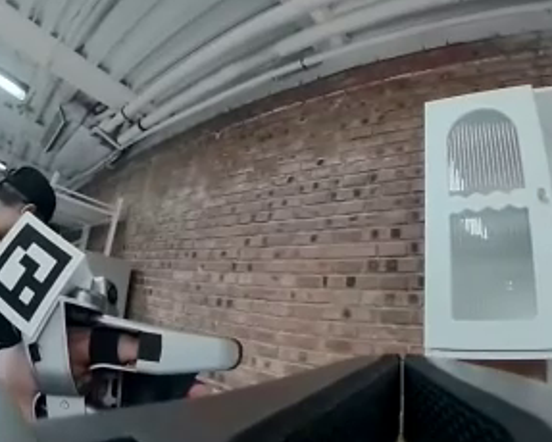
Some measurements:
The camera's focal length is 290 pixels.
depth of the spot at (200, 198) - 1.87 meters
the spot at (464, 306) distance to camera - 0.49 meters
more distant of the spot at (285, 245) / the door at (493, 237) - The spot at (285, 245)
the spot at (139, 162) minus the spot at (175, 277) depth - 1.04 meters
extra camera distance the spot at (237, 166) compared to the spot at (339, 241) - 0.61 meters
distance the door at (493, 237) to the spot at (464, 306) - 0.16 meters
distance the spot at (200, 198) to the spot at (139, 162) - 1.35 meters
